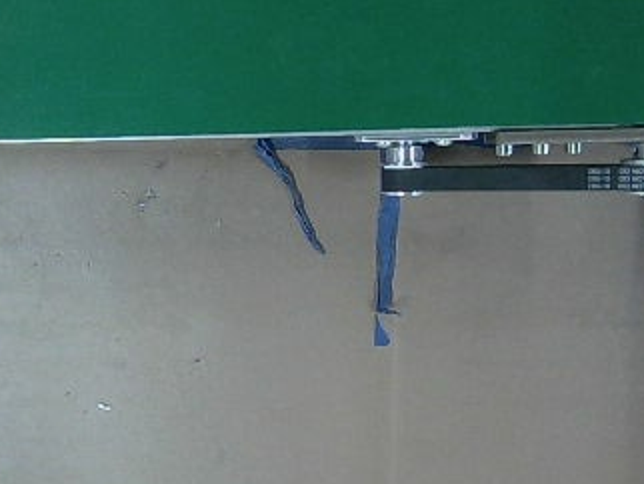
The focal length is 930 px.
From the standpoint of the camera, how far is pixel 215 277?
457 millimetres

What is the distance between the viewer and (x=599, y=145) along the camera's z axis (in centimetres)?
38.9

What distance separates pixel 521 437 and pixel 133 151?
0.787 feet

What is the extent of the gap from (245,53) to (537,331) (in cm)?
20.3

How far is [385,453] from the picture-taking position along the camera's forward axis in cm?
47.1

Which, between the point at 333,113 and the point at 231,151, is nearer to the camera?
the point at 333,113

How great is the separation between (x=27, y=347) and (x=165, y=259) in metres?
0.084

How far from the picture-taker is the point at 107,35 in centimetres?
37.3

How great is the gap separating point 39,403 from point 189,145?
15.1 centimetres

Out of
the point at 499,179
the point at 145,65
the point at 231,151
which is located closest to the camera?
the point at 145,65

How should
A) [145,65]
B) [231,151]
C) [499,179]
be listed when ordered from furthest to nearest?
[231,151] → [499,179] → [145,65]

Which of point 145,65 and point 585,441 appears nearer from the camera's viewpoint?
point 145,65

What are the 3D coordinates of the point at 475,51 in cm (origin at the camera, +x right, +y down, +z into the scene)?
(6.1, -7.6, 38.0)

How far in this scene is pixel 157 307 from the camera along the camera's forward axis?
458mm

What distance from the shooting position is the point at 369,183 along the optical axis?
45.5 cm

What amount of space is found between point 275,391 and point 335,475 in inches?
2.11

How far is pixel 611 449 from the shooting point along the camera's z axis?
475mm

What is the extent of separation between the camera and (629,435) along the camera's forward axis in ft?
1.556

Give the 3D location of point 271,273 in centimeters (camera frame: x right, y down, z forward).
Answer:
(-2.5, 1.5, 45.8)

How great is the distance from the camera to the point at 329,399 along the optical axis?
0.466 metres

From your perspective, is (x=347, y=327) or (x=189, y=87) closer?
(x=189, y=87)

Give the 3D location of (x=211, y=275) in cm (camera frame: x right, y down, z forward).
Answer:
(-5.5, 1.6, 45.7)

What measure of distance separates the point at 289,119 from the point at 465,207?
0.119m
